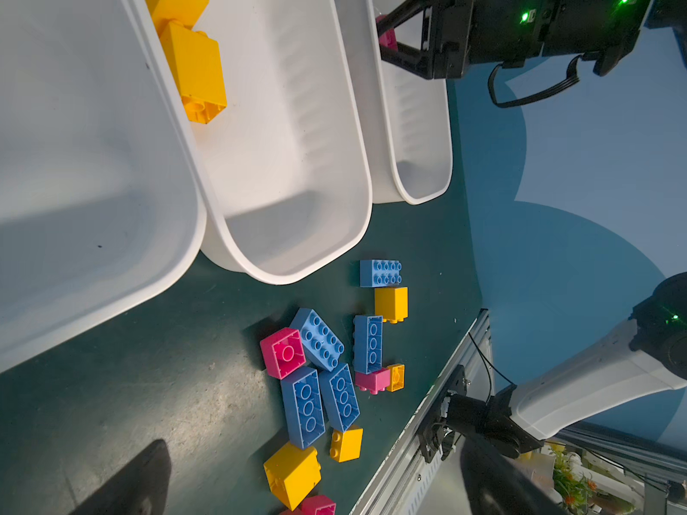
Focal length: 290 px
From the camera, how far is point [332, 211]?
Approximately 28.7 cm.
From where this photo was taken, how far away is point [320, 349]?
Maybe 28.4 cm.
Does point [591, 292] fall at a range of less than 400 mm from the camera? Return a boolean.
False
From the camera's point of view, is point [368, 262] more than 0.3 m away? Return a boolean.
True
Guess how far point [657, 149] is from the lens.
Approximately 52.0 cm.
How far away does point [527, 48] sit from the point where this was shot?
Maybe 26.0 cm.
